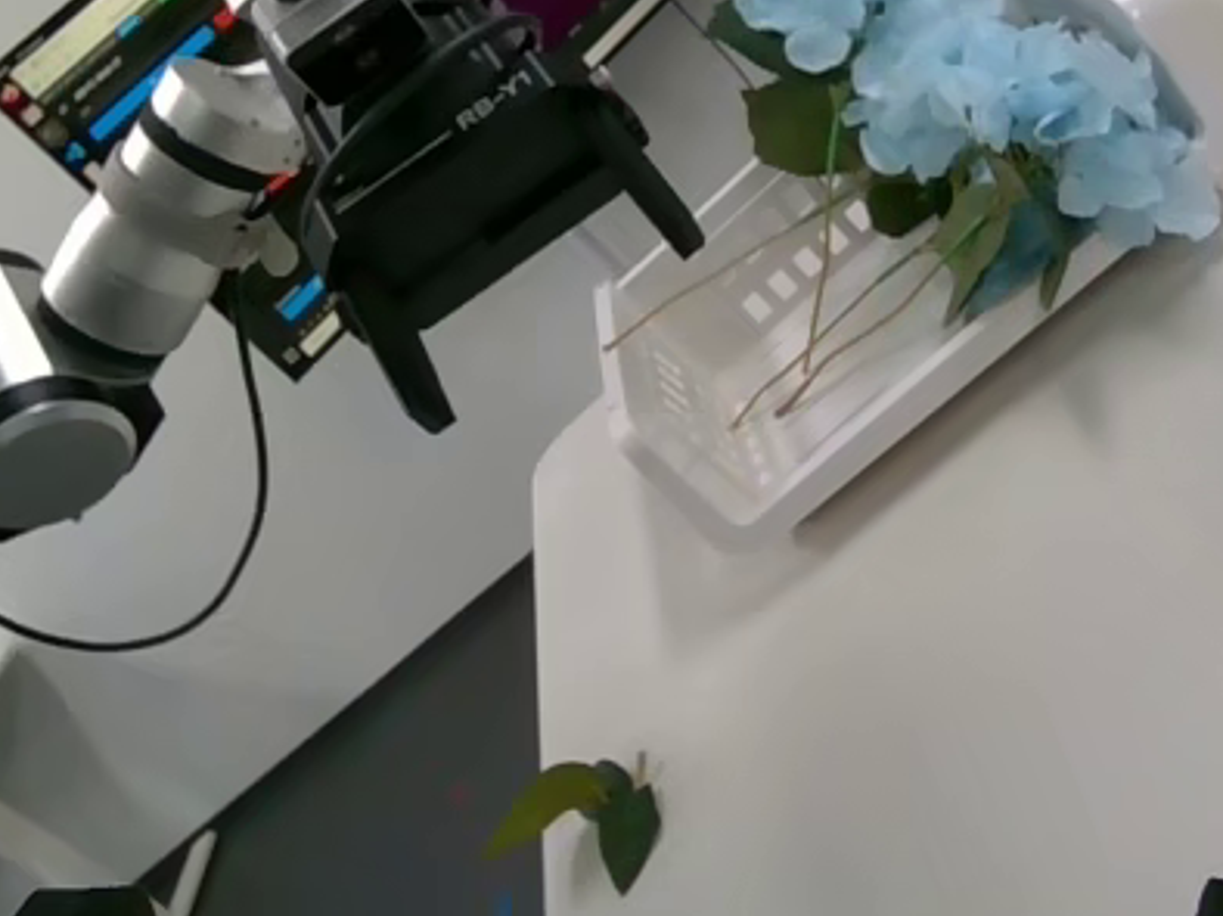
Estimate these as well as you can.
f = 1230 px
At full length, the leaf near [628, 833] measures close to 4 cm.
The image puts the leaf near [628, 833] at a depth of 60 cm.
